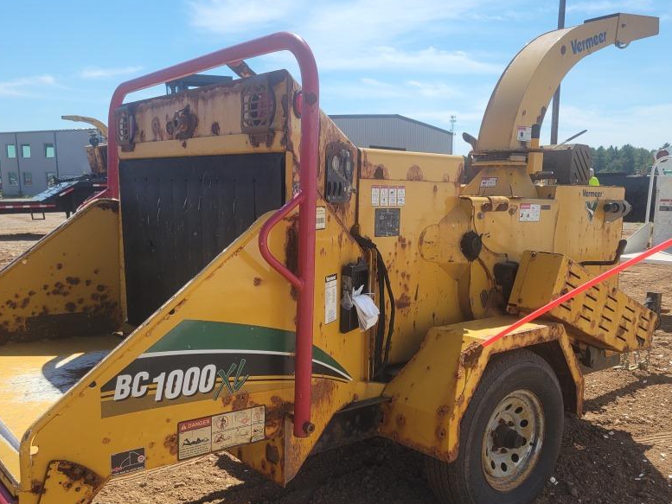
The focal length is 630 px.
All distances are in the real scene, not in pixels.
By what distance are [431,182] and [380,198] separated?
39 centimetres

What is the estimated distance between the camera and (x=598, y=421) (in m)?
4.76

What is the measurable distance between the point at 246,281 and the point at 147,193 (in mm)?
1425

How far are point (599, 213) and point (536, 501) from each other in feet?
7.09

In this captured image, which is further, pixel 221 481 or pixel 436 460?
pixel 221 481

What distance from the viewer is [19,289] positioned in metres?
3.51

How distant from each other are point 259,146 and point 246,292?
681mm

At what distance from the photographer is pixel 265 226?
2.40m

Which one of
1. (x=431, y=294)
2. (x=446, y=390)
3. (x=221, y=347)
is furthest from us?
(x=431, y=294)

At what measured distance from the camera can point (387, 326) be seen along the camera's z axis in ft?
10.5

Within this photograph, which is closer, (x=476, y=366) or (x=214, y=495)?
(x=476, y=366)

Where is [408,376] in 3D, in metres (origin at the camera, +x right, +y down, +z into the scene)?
(0.36, 0.62, 3.09)

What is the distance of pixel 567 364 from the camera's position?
3.63 m

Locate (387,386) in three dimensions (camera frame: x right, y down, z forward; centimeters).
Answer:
(26, 68, 313)

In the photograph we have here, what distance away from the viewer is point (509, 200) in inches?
151

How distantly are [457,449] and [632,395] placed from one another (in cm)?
314

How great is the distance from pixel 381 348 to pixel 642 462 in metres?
2.18

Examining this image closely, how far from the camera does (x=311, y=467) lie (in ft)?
12.6

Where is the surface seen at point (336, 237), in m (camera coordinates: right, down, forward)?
(0.00, -0.06, 2.81)

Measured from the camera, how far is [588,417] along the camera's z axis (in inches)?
190

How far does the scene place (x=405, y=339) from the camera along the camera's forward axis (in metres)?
3.37

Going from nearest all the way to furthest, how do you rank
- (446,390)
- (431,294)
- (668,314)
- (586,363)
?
(446,390) < (431,294) < (586,363) < (668,314)
